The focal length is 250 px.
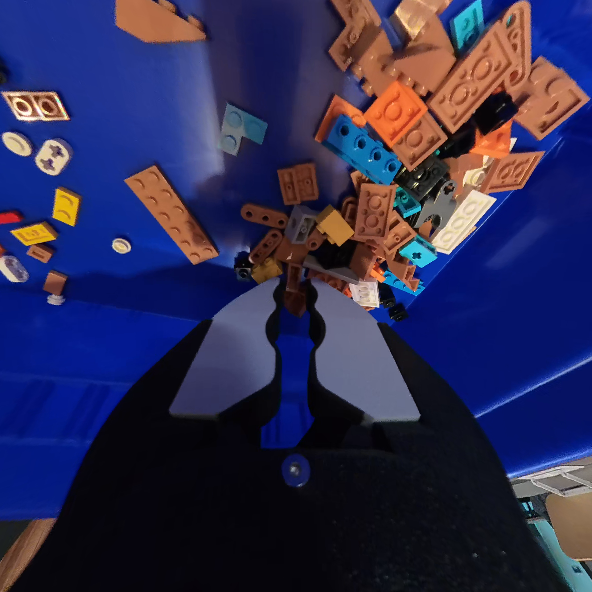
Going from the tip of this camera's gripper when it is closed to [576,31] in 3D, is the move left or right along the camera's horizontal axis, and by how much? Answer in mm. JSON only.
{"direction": "right", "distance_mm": 90}

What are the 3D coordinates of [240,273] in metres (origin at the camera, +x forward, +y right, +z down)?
(0.140, -0.031, -0.013)

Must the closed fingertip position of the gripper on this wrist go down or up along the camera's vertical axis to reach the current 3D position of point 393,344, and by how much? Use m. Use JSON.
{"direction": "down", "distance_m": 0.025}

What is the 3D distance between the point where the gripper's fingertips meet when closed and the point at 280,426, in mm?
86

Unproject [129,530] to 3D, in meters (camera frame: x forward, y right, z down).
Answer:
(0.042, -0.028, 0.039)

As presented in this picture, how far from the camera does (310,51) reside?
8.6 cm

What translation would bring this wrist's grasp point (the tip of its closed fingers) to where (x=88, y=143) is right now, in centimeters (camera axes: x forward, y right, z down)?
(-4.6, -8.2, -5.2)

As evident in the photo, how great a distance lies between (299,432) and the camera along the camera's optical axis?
14.8 centimetres

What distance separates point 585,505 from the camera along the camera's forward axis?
1079mm

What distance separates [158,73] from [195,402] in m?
0.110

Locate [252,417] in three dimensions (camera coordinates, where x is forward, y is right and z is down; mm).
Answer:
(70, -12, 34)

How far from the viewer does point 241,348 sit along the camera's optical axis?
8.3 cm

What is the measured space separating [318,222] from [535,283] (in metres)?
0.101

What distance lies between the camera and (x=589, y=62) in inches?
3.56

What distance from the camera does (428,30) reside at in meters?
0.081

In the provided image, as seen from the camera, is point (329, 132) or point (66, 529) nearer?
point (66, 529)

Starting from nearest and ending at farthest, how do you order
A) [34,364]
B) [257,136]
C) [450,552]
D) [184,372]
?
[450,552]
[184,372]
[257,136]
[34,364]

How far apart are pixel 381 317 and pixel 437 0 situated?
15.3 centimetres

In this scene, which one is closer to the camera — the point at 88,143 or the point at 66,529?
the point at 66,529

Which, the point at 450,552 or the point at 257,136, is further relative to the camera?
the point at 257,136

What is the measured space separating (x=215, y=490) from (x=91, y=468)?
0.029 meters

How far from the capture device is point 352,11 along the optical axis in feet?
0.251

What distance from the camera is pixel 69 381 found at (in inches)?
4.96

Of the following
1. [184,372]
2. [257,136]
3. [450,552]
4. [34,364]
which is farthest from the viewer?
[34,364]

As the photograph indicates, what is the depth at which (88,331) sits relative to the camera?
14.4 centimetres

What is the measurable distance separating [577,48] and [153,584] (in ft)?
0.594
